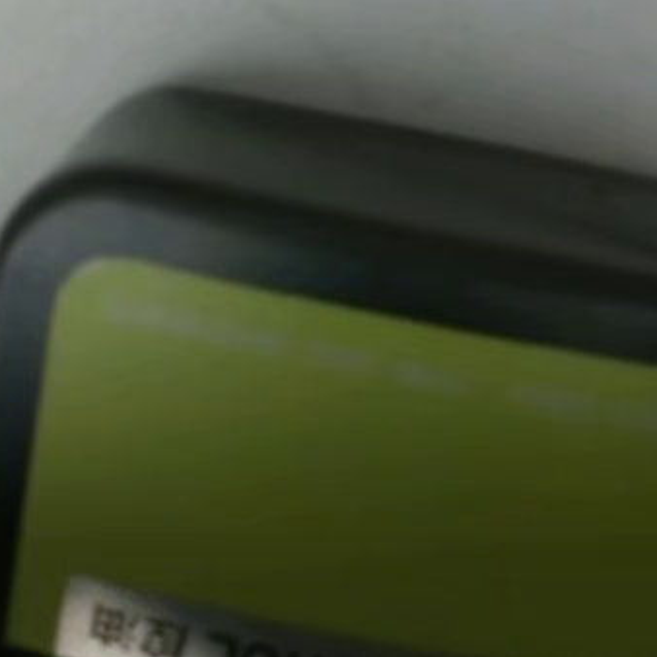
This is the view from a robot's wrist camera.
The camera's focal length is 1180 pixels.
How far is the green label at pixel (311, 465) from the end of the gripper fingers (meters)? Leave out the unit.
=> 0.035
